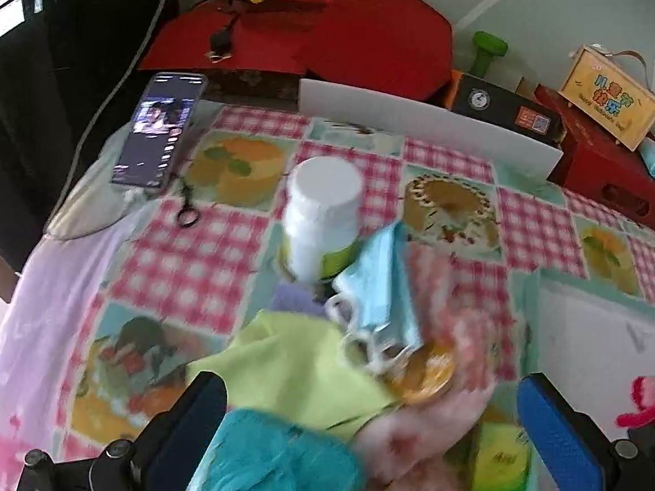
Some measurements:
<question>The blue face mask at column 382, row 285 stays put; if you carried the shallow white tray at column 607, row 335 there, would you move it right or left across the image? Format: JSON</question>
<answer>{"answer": "left"}</answer>
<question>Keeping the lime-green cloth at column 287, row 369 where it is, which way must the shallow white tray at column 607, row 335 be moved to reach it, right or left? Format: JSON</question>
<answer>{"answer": "left"}</answer>
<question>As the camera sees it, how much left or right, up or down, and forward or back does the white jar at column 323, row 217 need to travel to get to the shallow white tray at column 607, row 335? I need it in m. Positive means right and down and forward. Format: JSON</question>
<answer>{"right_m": 0.296, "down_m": 0.104, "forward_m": 0.097}</answer>
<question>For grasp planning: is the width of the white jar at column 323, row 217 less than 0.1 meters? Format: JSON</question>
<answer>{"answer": true}</answer>
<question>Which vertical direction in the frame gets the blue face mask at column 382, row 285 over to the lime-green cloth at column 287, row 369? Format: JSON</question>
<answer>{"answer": "down"}</answer>
